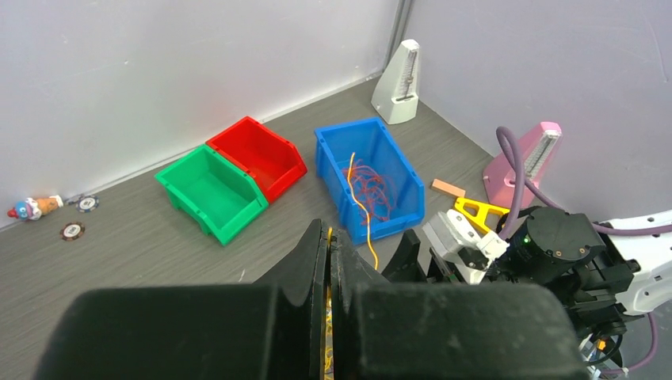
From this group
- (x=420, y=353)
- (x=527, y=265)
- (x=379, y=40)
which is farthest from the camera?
(x=379, y=40)

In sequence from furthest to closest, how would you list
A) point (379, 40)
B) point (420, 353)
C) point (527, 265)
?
1. point (379, 40)
2. point (527, 265)
3. point (420, 353)

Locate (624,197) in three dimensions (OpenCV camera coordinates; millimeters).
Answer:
(627, 14, 735)

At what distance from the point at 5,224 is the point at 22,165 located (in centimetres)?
12.9

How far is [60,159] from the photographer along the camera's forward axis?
627 millimetres

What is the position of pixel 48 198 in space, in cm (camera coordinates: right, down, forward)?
(-55.3, 1.4, 65.2)

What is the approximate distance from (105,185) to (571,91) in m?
1.00

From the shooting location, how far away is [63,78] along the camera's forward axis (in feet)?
1.80

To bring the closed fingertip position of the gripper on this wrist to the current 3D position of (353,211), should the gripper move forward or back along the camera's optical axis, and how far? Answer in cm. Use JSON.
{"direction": "forward", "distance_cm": 46.8}

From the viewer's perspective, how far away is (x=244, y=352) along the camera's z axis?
31 mm

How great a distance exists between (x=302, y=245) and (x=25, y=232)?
2.502 feet

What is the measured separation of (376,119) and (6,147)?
667 mm

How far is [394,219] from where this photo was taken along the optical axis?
2.183 feet

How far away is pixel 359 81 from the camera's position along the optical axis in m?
1.03

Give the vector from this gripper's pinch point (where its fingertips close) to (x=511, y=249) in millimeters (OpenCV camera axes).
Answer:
(177, 40, 189)

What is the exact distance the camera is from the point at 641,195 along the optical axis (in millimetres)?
711

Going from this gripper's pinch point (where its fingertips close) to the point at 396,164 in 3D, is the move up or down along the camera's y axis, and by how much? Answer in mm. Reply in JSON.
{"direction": "up", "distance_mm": 74}

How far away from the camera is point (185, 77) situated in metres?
0.68

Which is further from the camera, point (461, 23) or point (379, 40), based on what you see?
point (379, 40)

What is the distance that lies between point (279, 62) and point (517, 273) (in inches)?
26.86

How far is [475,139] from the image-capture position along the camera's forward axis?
91.7 cm

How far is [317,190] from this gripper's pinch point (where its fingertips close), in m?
0.61

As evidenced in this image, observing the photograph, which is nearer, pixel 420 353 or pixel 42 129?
pixel 420 353

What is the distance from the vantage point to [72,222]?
64.8cm

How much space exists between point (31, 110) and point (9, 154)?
0.09 metres

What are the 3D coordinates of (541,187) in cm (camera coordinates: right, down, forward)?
(52.9, -0.9, 87.6)

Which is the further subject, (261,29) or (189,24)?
(261,29)
